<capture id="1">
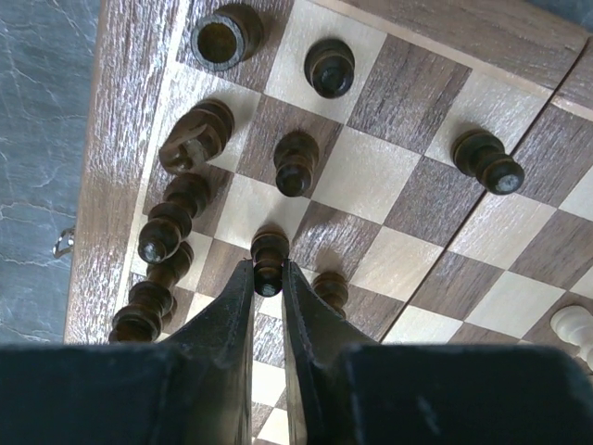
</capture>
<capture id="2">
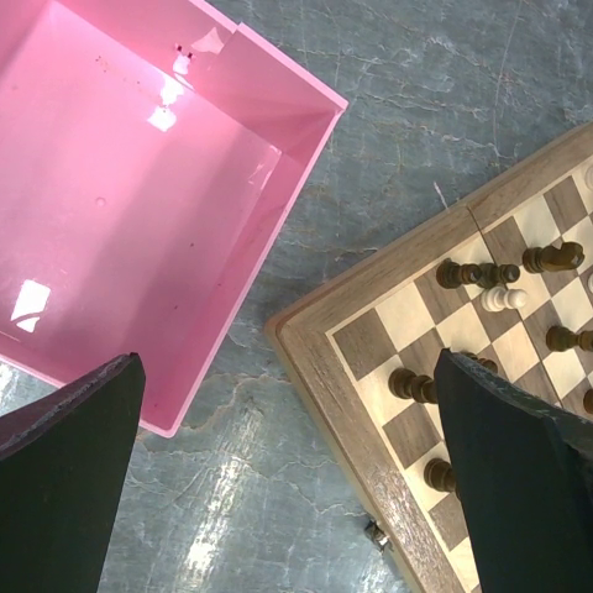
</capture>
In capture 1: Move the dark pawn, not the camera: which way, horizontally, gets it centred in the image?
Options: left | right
left
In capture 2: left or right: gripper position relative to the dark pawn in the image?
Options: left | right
left
